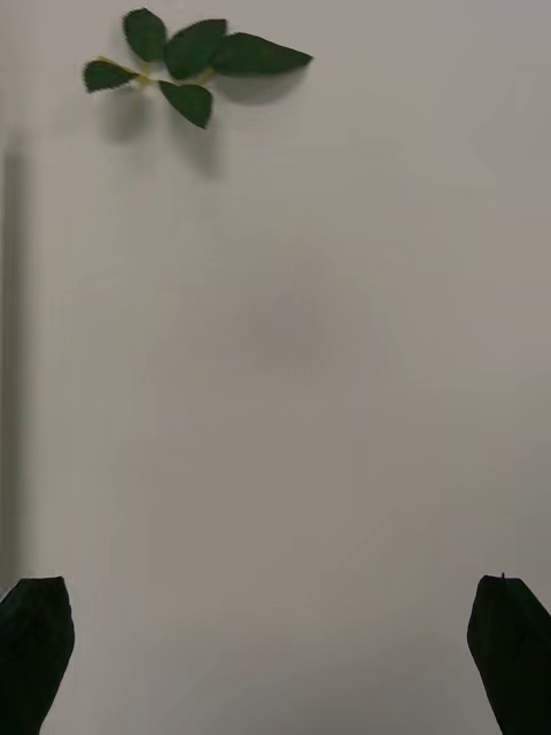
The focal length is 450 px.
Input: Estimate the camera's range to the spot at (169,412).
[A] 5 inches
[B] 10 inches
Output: [B] 10 inches
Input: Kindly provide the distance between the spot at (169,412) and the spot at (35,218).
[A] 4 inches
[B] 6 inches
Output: [B] 6 inches
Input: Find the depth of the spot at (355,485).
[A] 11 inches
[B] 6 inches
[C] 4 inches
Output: [A] 11 inches
